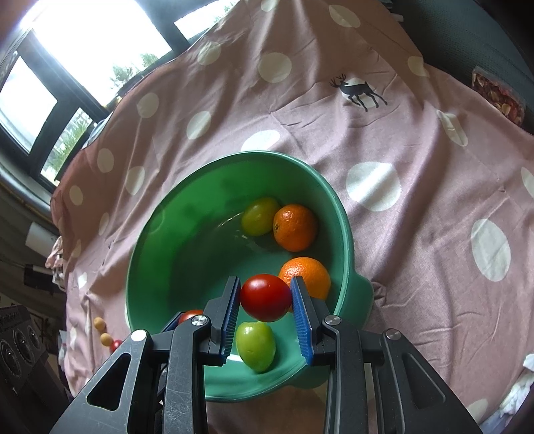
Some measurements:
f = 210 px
Q1. To pick up the large orange at <293, 223>, how wide is it across? In centimetres, please. Digits only.
A1. 3.9

Q2. Estimate depth: the large orange at <293, 223>. In centimetres, please. Digits only.
A2. 17.0

Q3. The cloth at <429, 172> from the large orange at <293, 223>, distance? In centimetres, please. Digits only.
A3. 16.3

